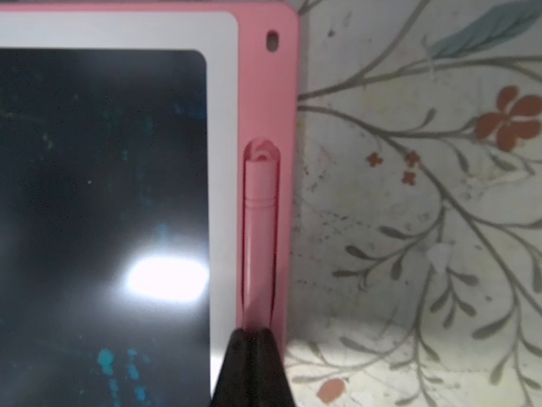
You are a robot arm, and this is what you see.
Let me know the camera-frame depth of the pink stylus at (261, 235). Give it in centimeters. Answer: 9 cm
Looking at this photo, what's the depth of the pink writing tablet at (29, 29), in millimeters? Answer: 78 mm
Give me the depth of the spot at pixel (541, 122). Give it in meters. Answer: 0.08 m
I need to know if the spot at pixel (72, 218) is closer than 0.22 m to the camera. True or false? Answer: True
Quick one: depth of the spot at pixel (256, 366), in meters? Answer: 0.08 m
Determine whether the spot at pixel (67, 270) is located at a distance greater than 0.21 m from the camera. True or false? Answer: False
